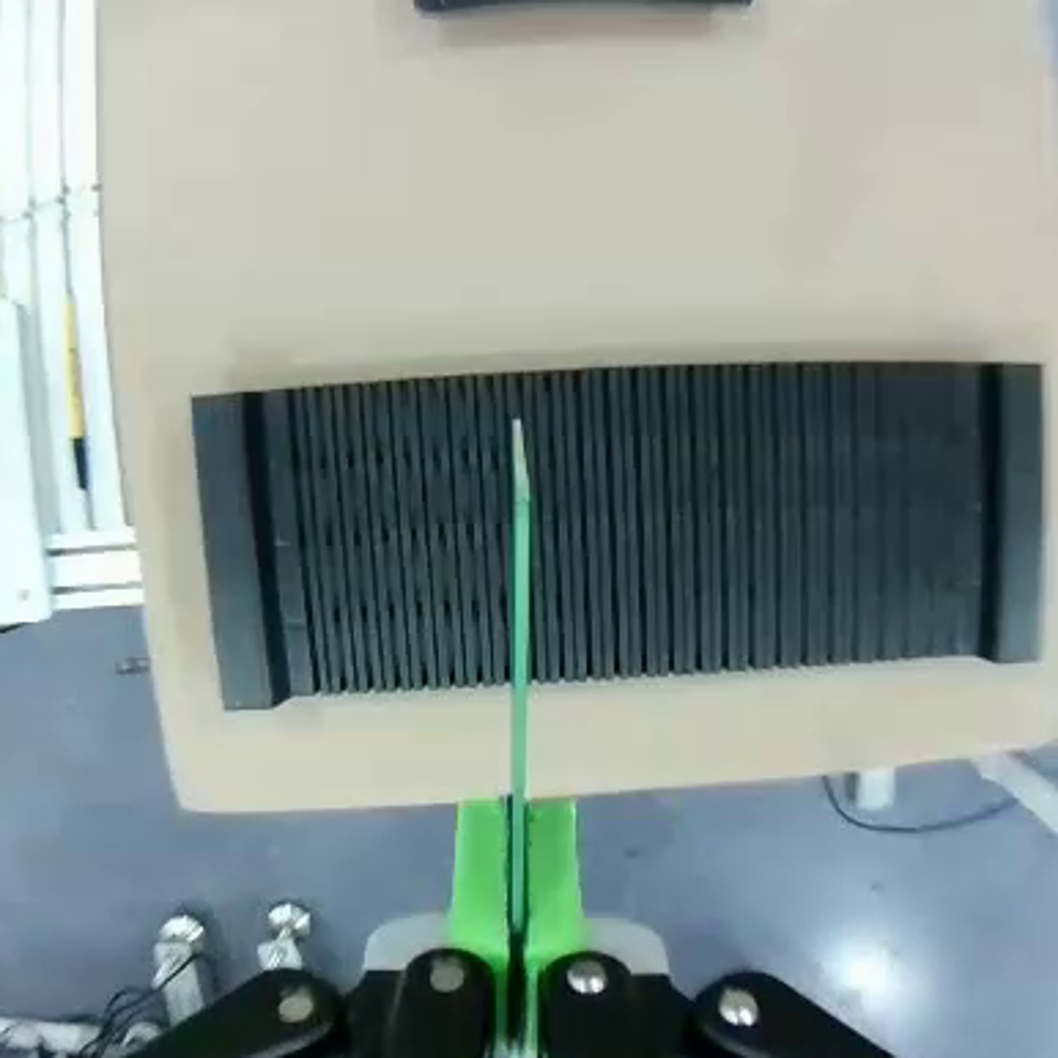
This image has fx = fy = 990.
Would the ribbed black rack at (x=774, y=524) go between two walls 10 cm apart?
no
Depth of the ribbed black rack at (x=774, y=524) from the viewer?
Somewhere near 54.7 cm.
